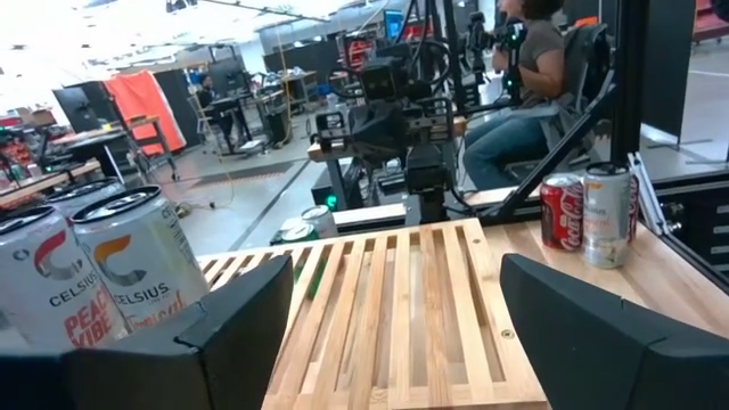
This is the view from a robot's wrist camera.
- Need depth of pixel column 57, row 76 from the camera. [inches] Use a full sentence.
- Relative to the camera, pixel column 57, row 76 sits at a depth of 170.3 in.
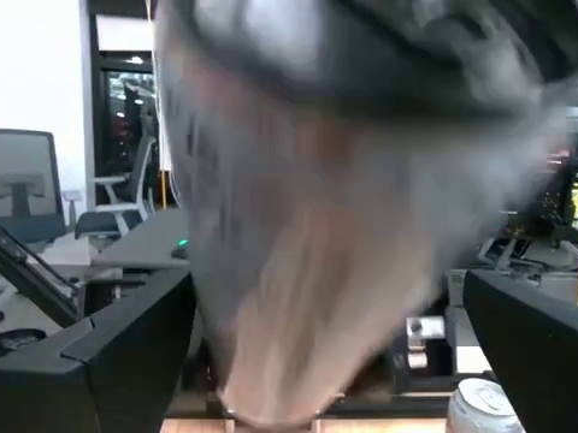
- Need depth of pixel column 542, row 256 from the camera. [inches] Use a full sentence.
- Relative to the camera, pixel column 542, row 256 sits at a depth of 110.0 in.
